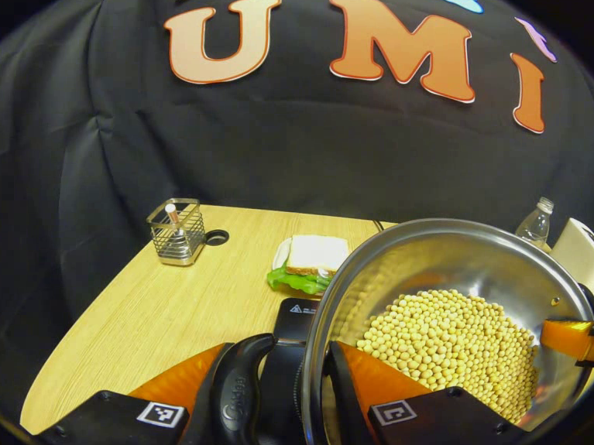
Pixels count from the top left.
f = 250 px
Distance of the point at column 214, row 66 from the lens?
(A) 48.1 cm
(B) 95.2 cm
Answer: A
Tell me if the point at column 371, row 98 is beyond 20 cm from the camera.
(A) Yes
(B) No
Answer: A
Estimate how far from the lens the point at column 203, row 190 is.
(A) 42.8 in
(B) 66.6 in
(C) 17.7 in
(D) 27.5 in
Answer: D
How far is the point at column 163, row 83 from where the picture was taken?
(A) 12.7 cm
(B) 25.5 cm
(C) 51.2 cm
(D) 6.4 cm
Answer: C
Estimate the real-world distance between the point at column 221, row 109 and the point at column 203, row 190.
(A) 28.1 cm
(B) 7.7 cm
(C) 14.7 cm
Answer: A
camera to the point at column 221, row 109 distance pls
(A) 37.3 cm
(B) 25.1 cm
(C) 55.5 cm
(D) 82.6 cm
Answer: C
